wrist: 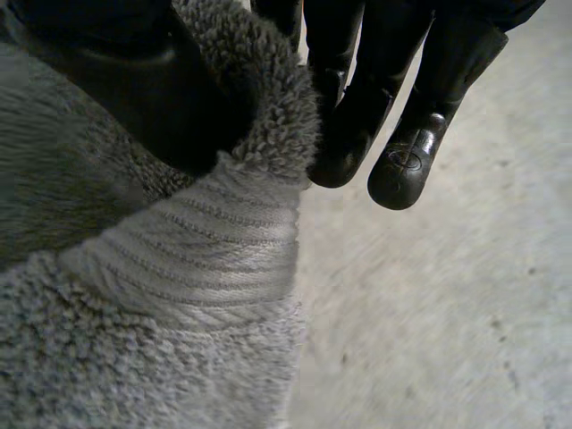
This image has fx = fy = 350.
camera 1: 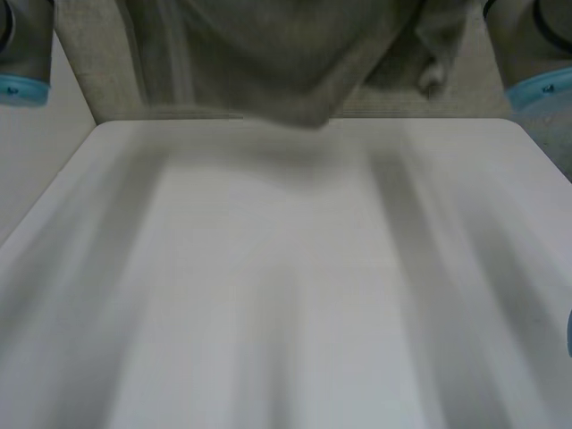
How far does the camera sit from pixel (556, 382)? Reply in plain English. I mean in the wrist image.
It's roughly 21.8 in from the lens.
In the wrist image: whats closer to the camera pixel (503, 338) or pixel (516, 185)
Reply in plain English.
Pixel (503, 338) is closer.
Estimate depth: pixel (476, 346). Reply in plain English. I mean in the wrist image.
Around 21.9 in.
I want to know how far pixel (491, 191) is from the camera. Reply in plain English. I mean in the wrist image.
It's 26.0 in away.
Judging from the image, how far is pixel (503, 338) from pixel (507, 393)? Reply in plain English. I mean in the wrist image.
Somewhere around 3.2 in.
